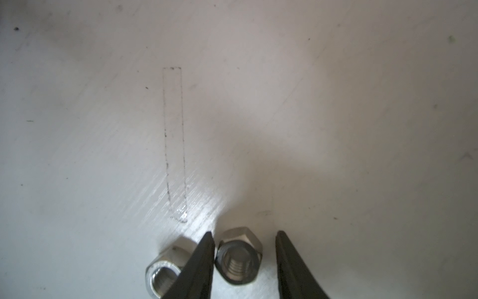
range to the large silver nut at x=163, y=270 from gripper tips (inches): 1.9
